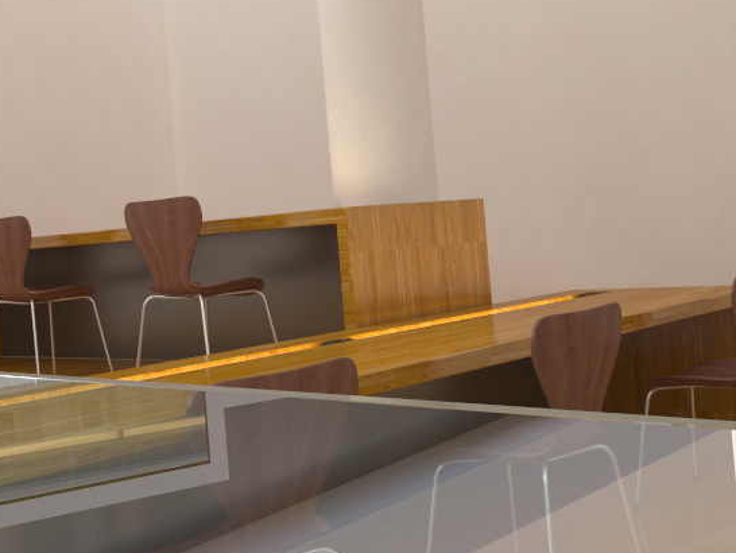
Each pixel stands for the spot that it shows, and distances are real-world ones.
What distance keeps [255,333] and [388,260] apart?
4.39 feet

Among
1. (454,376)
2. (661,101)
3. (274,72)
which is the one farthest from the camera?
(274,72)

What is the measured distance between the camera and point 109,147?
7585 millimetres

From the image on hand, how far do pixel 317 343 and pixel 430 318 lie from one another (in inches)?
23.7

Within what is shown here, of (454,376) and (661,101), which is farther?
(661,101)

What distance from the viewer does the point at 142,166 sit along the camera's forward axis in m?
7.79

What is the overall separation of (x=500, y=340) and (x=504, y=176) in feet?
11.2

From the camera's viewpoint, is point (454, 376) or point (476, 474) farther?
point (454, 376)

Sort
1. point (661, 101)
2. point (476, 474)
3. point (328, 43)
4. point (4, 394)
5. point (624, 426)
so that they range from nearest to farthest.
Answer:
point (624, 426) → point (476, 474) → point (4, 394) → point (328, 43) → point (661, 101)

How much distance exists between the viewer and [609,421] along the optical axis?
2.85 feet

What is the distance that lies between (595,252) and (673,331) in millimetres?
1658

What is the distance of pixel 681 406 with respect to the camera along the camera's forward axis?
4448 mm

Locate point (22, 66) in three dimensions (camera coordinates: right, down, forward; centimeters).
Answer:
(-210, -127, 708)

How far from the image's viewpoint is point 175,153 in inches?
315

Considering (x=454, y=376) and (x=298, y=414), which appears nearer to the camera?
(x=298, y=414)

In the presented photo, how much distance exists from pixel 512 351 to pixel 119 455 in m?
1.82

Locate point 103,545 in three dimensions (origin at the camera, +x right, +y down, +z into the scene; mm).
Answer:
(-299, 303, 1347)

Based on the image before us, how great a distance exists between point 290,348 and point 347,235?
591mm

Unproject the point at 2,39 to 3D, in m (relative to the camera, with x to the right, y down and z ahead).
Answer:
(-2.19, -1.42, 6.98)

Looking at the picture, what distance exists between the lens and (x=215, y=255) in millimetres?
5210

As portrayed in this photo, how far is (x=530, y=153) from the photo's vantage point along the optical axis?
6.25m

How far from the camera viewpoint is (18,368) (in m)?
5.61

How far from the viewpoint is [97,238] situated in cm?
457
